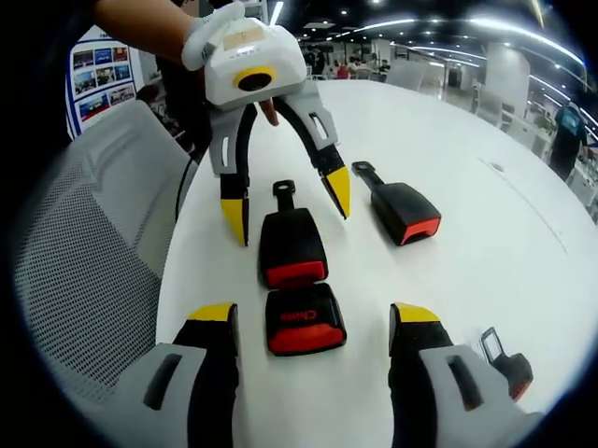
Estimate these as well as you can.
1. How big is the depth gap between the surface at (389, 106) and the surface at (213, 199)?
The depth of the surface at (389, 106) minus the depth of the surface at (213, 199) comes out to 304 millimeters.
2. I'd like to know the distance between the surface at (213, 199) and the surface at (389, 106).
The real-world distance between the surface at (213, 199) and the surface at (389, 106) is approximately 625 millimeters.
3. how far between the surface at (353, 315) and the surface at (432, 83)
Taking depth into account, the surface at (353, 315) and the surface at (432, 83) are 5941 millimeters apart.
